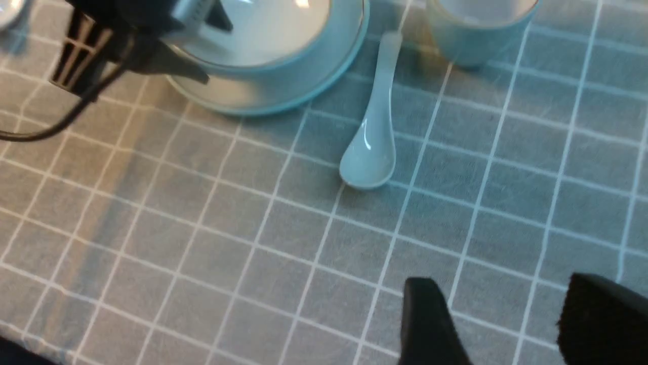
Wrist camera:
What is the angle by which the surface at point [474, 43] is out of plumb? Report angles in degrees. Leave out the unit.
11

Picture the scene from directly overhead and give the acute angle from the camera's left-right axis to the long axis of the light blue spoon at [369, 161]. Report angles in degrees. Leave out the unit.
73

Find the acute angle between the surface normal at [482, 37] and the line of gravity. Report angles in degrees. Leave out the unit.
80

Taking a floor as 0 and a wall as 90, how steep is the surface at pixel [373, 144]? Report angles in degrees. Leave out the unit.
12

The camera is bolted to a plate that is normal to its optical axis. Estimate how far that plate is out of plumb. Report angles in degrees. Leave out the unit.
71

